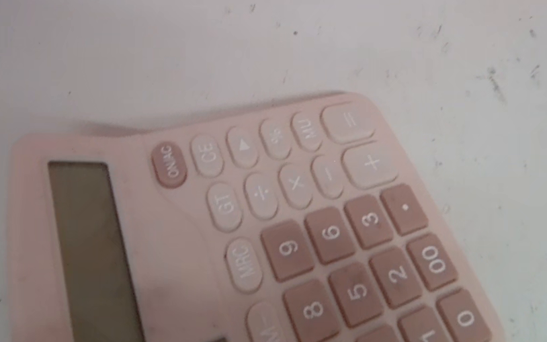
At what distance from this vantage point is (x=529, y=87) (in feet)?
0.748

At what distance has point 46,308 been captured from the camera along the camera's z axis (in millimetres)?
130

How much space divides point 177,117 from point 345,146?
0.078 m

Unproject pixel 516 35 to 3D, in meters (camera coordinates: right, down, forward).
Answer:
(0.143, -0.074, 0.247)

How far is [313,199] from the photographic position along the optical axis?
0.174m

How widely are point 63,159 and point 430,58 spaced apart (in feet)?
0.596

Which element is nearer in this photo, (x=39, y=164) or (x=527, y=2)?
(x=39, y=164)

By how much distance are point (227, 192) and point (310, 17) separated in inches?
4.88

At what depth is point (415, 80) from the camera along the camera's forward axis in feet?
0.746

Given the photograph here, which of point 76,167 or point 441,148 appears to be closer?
point 76,167

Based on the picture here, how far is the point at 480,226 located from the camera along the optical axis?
0.623ft

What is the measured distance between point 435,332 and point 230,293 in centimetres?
7.1

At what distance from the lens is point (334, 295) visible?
15.6 centimetres

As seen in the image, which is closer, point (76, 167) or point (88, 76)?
point (76, 167)

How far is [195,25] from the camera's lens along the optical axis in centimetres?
24.1

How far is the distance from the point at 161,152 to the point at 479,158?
0.470 feet

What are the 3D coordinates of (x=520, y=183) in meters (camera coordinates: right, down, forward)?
(0.116, 0.005, 0.200)

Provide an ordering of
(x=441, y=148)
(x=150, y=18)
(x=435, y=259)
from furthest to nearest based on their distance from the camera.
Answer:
(x=150, y=18)
(x=441, y=148)
(x=435, y=259)

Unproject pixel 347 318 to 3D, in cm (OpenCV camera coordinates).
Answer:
(2.6, 4.6, 15.1)

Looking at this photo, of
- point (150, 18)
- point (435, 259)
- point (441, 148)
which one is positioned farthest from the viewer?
point (150, 18)

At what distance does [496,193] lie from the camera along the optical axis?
197 mm

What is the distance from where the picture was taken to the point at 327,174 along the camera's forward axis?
17.9 cm
